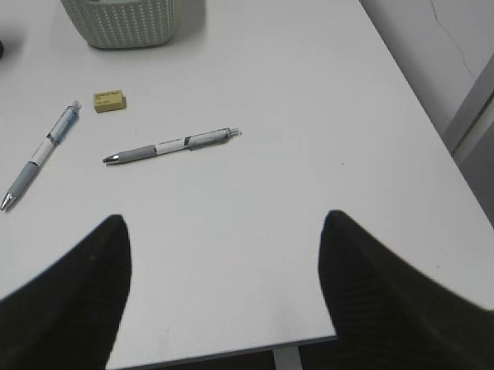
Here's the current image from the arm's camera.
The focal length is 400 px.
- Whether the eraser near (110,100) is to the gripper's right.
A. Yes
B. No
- B
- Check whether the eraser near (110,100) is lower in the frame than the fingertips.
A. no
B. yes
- A
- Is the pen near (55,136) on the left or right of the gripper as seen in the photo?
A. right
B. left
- B
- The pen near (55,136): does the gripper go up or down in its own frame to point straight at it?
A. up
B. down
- B
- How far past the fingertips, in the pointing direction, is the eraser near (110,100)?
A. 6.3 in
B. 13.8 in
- B
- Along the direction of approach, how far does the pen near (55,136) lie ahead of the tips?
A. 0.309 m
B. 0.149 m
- A
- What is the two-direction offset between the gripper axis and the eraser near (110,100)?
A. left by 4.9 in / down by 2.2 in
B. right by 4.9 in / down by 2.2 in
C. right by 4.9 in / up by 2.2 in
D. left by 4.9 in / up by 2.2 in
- A
